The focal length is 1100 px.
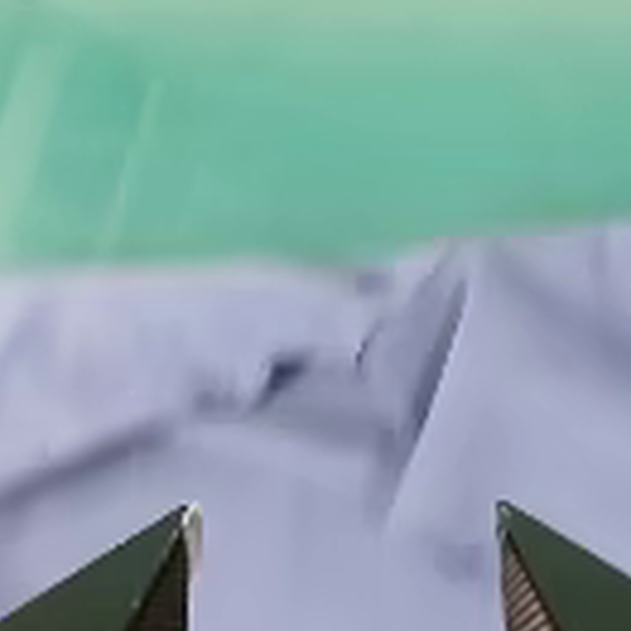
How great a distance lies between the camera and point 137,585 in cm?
13.4

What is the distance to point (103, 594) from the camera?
0.430 ft

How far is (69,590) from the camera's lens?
0.437 feet

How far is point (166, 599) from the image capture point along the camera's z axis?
5.66 inches

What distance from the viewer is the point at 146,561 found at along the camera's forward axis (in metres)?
0.14
